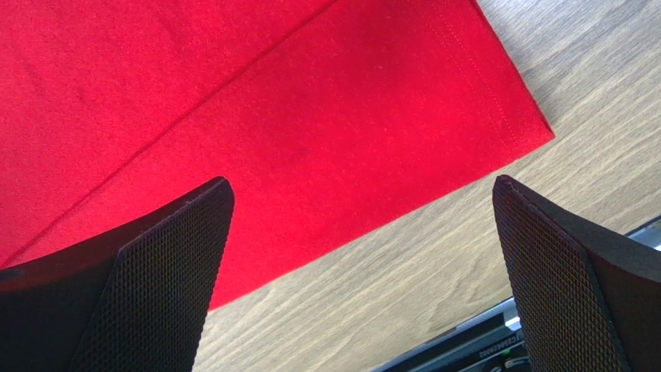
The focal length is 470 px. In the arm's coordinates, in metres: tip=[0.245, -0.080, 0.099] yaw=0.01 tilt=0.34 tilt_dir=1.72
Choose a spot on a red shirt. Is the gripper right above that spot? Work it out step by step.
Red shirt: at (132, 26)
Where the gripper would land: (376, 76)
Gap right in the image: about -0.115 m
Gap up in the image: about 0.025 m
Image right, in the arm's axes = (cos(yaw), sin(yaw)) = (cos(0.01), sin(0.01)) = (1.000, 0.010)
Image up, in the arm's axes = (-sin(yaw), cos(yaw)) = (-0.010, 1.000)
Move = gap right * image right + gap up * image up = -0.115 * (1.000, 0.010) + 0.025 * (-0.010, 1.000) = (-0.115, 0.024) m
New position = tip + move = (0.245, -0.080) + (-0.115, 0.024) = (0.130, -0.056) m
Length of the move = sqrt((-0.115)^2 + 0.024^2) = 0.117 m
Lined up (within 0.02 m)? 0.117 >= 0.02, so no
